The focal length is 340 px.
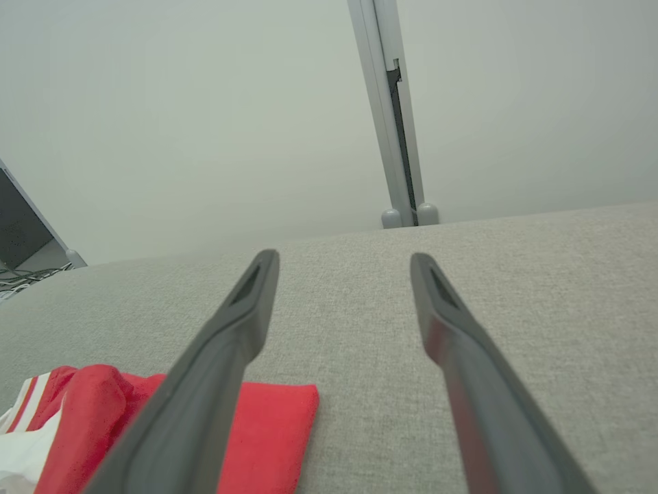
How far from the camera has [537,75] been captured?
18.60 inches

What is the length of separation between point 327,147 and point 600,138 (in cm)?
44.9

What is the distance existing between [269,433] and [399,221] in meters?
0.528

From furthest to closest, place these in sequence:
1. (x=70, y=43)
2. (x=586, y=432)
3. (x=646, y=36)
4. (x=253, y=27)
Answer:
1. (x=70, y=43)
2. (x=253, y=27)
3. (x=646, y=36)
4. (x=586, y=432)

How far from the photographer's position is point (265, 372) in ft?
0.773

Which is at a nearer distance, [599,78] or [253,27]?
[599,78]

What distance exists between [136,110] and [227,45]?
0.254 metres

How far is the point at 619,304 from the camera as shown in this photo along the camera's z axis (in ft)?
0.655

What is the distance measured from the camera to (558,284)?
0.229m

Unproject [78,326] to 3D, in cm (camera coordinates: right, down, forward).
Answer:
(-27.0, 8.6, 37.0)

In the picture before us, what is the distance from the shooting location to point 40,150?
2.708 feet

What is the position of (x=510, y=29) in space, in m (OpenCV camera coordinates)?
(0.260, -0.313, 0.453)

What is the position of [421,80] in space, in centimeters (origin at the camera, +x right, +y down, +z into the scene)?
(14.8, -26.7, 52.3)

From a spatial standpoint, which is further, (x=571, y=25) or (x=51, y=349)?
(x=571, y=25)

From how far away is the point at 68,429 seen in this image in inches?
6.99

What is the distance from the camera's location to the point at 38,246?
6.054 ft

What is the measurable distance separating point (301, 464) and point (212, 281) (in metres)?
0.242

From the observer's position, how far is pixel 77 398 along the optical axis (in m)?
0.185

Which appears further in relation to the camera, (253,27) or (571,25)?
(253,27)

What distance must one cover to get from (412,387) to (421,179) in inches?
19.01

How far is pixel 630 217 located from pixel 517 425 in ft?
1.070

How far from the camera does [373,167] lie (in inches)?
24.40

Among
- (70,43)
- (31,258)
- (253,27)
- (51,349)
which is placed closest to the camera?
(51,349)
